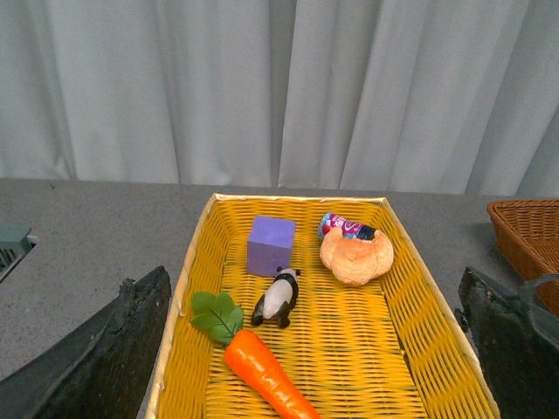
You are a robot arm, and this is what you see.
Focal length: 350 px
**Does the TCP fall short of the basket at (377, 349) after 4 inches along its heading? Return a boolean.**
true

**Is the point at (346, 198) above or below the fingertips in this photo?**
above

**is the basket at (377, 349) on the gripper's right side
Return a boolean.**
true

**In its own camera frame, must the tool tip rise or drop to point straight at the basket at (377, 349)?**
down

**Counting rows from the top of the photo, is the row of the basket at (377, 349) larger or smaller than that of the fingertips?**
larger

